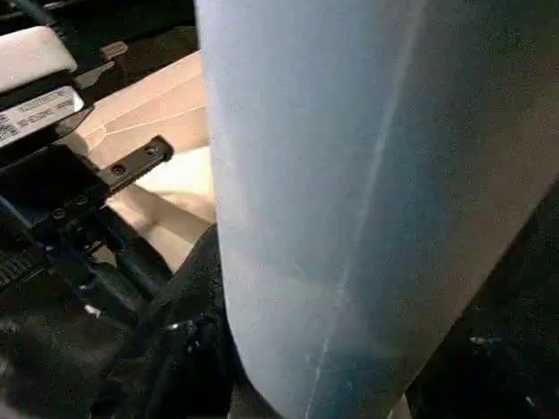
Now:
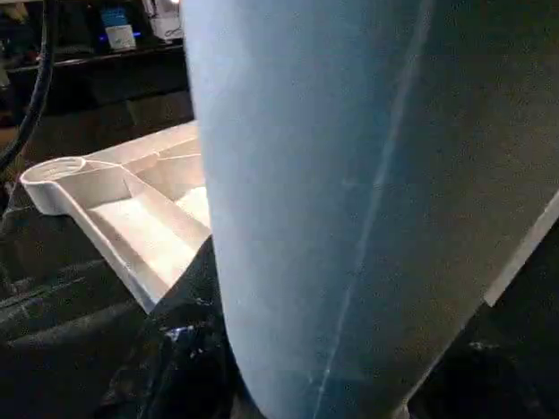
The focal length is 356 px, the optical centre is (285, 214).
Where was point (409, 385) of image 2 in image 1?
on the gripper
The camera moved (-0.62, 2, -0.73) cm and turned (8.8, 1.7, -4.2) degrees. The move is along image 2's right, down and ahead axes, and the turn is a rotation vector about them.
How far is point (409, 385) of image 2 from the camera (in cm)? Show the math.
Same point in image 1: it moves with the camera, so can't triangulate
Depth by eye ≈ 6.9 cm
